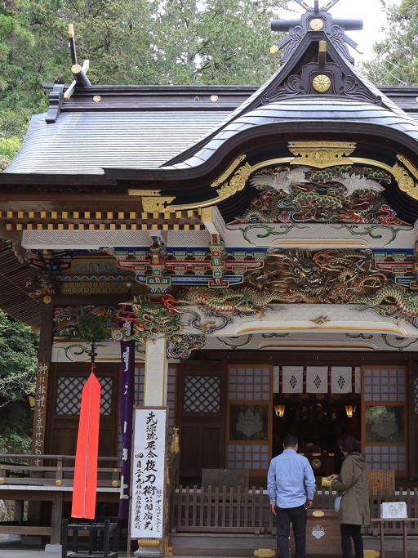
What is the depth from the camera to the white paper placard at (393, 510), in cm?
775.8
